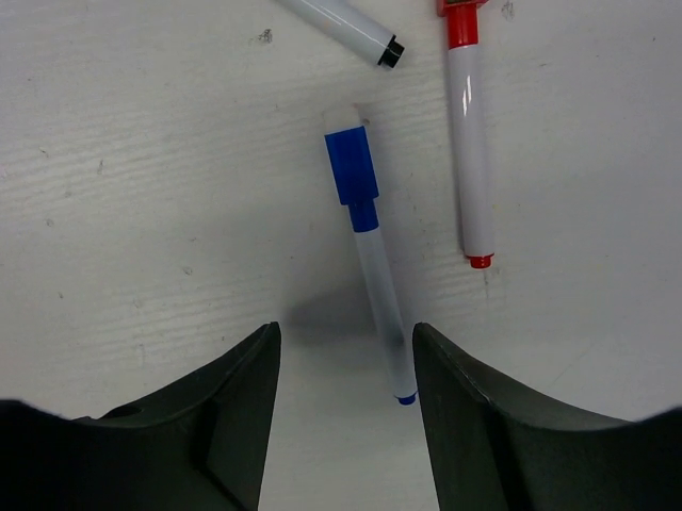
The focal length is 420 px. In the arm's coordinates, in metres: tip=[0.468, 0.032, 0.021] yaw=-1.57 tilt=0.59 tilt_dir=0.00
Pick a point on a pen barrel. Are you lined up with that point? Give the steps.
Pen barrel: at (370, 242)
Where the gripper would land: (345, 303)
Offset right in the picture ≈ 0.008 m
Offset up in the picture ≈ 0.025 m
Picture right, in the arm's axes = (cos(yaw), sin(yaw)) = (cos(-1.57), sin(-1.57)) = (0.001, -1.000)
Picture up, in the arm's axes = (-sin(yaw), cos(yaw)) = (1.000, 0.001)
Move = offset right * picture right + offset up * picture up = 0.008 * (0.001, -1.000) + 0.025 * (1.000, 0.001) = (0.025, -0.008) m
New position = tip + move = (0.468, 0.032) + (0.025, -0.008) = (0.493, 0.024) m
Distance to move = sqrt(0.025^2 + (-0.008)^2) = 0.026 m
Lined up (within 0.02 m)? 0.026 >= 0.02, so no
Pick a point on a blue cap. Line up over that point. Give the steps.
Blue cap: at (346, 146)
Where the gripper would land: (345, 303)
Offset right in the picture ≈ 0.000 m
Offset up in the picture ≈ 0.057 m
Picture right, in the arm's axes = (cos(yaw), sin(yaw)) = (cos(-1.57), sin(-1.57)) = (0.001, -1.000)
Picture up, in the arm's axes = (-sin(yaw), cos(yaw)) = (1.000, 0.001)
Move = offset right * picture right + offset up * picture up = 0.000 * (0.001, -1.000) + 0.057 * (1.000, 0.001) = (0.057, 0.000) m
New position = tip + move = (0.468, 0.032) + (0.057, 0.000) = (0.525, 0.032) m
Distance to move = sqrt(0.057^2 + 0.000^2) = 0.057 m
Already lined up (within 0.02 m)? 0.057 >= 0.02, so no
